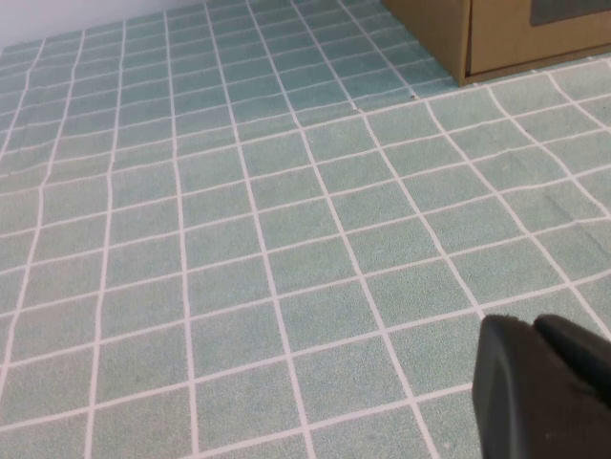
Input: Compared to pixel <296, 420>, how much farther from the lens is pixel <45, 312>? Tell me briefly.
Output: Pixel <45, 312> is farther by 75 millimetres.
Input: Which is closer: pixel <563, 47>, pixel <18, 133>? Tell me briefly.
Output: I'd say pixel <563, 47>.
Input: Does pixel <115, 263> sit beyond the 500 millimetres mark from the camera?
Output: no
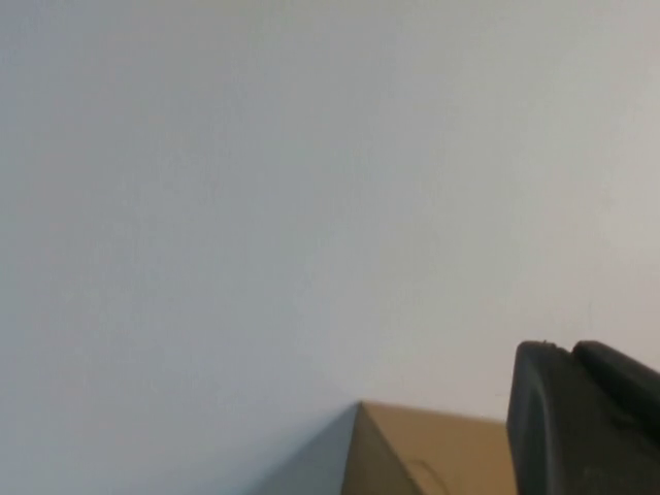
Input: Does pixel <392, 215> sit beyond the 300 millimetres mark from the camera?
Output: yes
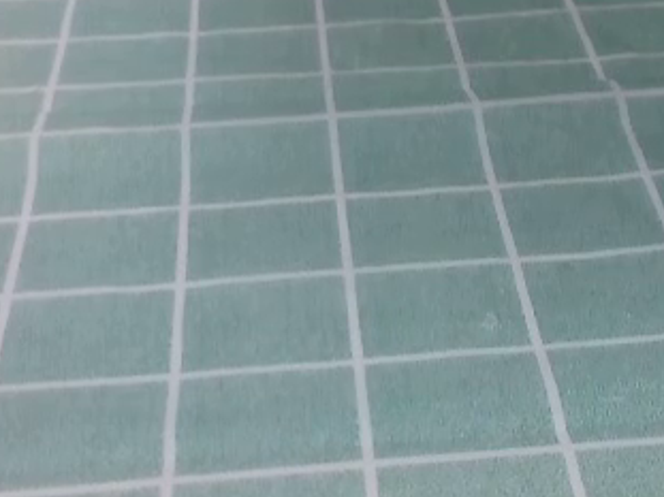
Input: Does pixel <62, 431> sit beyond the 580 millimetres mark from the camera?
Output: no
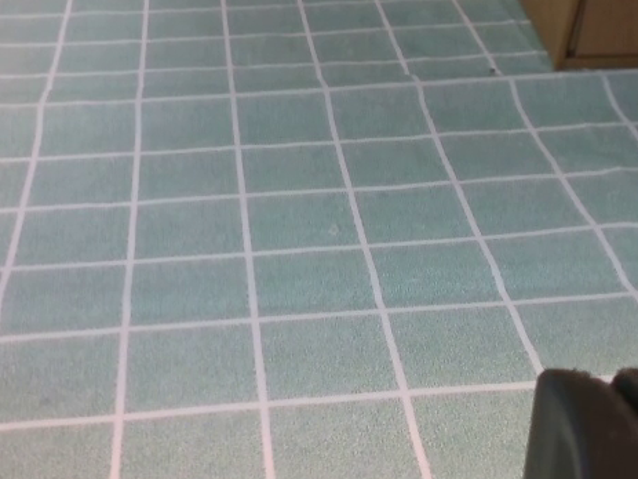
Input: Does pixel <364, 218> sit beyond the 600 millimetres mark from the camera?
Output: no
